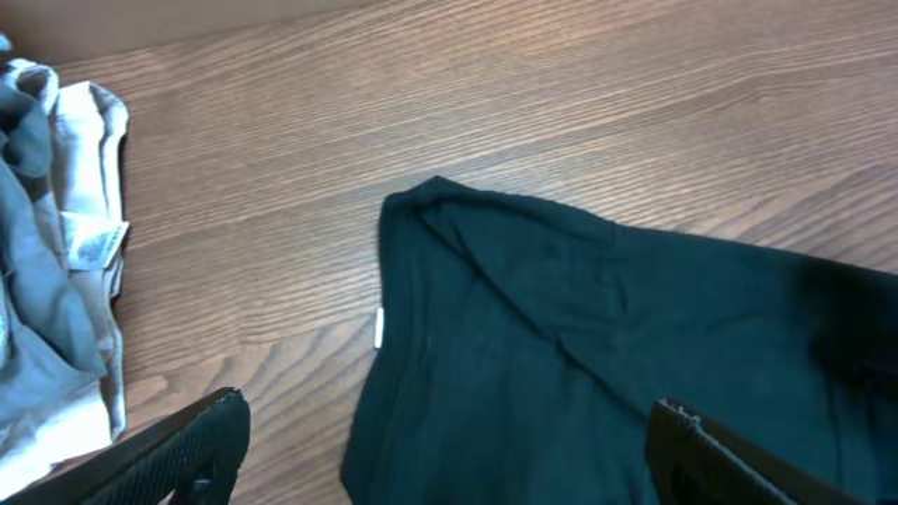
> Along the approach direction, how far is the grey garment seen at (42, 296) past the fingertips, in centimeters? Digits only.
11.4
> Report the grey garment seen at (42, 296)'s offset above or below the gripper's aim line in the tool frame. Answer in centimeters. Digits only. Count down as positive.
4.2
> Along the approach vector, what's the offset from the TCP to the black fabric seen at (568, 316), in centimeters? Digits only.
18.5
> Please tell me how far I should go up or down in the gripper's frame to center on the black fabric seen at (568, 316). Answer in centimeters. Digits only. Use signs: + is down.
10.0
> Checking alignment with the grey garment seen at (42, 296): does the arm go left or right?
left
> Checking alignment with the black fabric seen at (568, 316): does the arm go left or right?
right
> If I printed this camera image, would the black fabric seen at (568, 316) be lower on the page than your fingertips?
no
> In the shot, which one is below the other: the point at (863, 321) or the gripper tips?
the gripper tips
